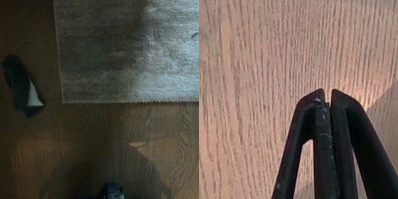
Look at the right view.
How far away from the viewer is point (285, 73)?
0.489 metres

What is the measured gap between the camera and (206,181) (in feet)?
1.785

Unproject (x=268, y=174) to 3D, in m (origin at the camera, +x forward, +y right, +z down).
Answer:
(0.541, -0.039, 0.097)

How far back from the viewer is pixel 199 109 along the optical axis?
50.2 centimetres

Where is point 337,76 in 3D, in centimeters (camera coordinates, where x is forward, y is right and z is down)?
(49.1, 4.4, -2.5)

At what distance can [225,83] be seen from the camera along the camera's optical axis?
0.491 metres

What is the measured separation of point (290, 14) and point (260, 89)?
0.302 ft

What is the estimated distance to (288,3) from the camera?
1.503 feet

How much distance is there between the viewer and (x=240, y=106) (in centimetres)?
50.3

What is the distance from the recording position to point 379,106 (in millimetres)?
507

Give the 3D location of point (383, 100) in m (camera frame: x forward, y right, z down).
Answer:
(0.504, 0.098, 0.002)

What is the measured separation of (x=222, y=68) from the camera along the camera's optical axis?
48.3 centimetres

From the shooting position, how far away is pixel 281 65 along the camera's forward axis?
1.591 ft
